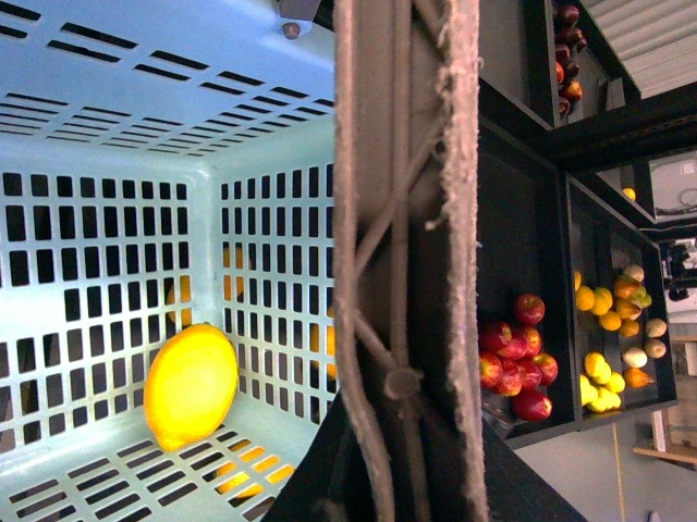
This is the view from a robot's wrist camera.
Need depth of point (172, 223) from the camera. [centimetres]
32.8 cm, roughly.
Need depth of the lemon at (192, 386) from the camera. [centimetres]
30.4 cm, roughly.
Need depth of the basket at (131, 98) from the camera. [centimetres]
20.0 cm, roughly.
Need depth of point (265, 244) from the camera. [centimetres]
31.7 cm, roughly.
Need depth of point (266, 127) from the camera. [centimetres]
25.6 cm, roughly.
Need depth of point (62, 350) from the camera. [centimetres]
27.8 cm, roughly.
